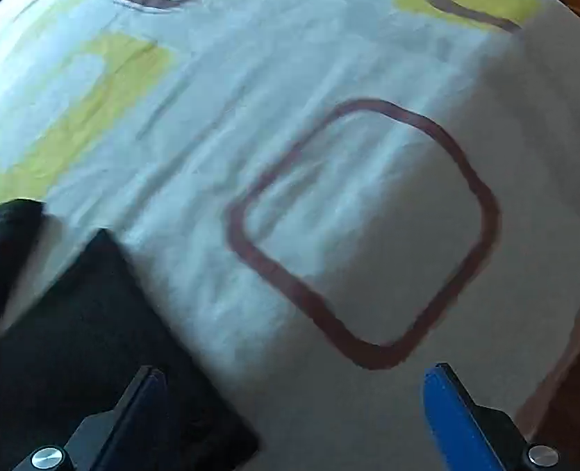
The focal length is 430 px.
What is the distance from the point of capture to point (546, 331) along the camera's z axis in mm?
152

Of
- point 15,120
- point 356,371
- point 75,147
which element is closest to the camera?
point 356,371

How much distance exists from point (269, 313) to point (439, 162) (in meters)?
0.090

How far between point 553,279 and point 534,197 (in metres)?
0.037

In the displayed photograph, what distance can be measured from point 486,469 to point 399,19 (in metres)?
0.236

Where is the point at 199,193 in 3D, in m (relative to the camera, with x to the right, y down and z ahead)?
(-0.041, -0.019, 0.191)

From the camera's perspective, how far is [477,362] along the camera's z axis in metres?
0.141

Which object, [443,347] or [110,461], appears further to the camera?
[443,347]

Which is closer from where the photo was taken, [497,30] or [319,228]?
[319,228]

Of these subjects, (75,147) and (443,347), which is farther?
(75,147)

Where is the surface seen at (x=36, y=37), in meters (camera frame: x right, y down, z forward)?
(-0.370, -0.297, 0.495)

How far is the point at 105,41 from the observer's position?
1.157 feet

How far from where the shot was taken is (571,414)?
43.4 cm

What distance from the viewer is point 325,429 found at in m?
0.130

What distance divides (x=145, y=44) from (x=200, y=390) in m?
0.286

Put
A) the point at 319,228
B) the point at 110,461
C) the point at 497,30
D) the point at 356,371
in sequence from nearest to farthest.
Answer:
the point at 110,461
the point at 356,371
the point at 319,228
the point at 497,30

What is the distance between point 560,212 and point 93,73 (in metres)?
0.350

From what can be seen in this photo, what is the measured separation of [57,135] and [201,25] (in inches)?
5.36

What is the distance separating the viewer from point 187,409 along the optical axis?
0.438ft

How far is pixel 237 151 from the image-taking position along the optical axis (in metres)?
0.199

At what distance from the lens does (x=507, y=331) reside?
0.483 ft

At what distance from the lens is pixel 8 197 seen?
10.13 inches

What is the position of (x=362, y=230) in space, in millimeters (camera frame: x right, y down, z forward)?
(26, -2, 155)
